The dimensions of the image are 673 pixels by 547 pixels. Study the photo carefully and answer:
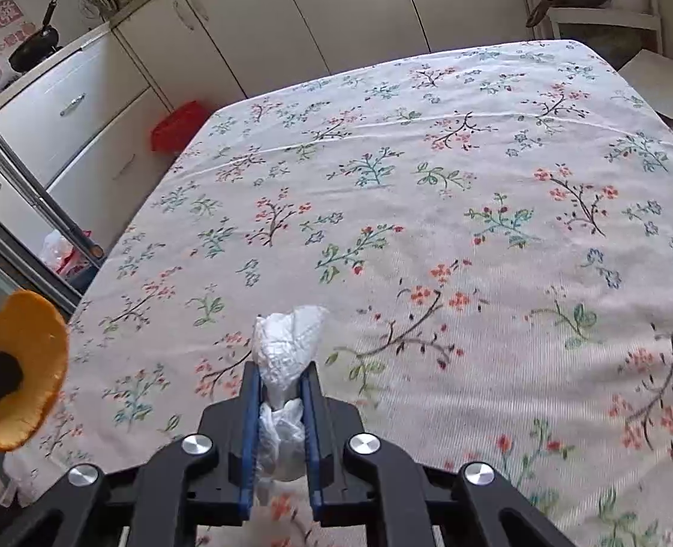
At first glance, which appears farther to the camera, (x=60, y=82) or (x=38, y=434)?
(x=60, y=82)

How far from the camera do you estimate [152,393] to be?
184mm

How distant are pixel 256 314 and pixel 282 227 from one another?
70 millimetres

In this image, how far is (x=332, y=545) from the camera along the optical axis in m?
0.107

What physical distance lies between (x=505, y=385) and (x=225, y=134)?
388 millimetres

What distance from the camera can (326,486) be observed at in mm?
69

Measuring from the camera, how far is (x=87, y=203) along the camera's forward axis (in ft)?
3.431

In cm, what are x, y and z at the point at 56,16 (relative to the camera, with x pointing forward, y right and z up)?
(112.5, -136.1, 137.4)

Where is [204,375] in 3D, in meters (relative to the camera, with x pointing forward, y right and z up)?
(0.183, -0.069, -0.055)

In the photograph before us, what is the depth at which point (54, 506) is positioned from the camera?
4.4 centimetres

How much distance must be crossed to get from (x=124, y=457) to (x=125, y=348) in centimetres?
8.3

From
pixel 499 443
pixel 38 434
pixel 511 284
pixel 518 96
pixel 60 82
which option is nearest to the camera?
pixel 499 443

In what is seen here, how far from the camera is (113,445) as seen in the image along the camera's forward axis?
0.544 feet

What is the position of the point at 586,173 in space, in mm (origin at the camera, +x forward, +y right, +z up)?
(178, 153, 60)

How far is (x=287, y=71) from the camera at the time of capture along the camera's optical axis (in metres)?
1.201

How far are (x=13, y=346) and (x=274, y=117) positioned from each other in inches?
13.62

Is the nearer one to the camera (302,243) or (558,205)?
(558,205)

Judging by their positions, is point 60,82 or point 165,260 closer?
point 165,260

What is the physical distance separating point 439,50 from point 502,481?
1263 mm

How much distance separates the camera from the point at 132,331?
0.748ft

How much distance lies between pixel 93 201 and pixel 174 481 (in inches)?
52.04

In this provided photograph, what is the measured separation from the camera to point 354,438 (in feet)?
0.268

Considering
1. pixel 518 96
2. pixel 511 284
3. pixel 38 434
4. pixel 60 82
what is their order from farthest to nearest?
pixel 60 82 > pixel 518 96 > pixel 38 434 > pixel 511 284
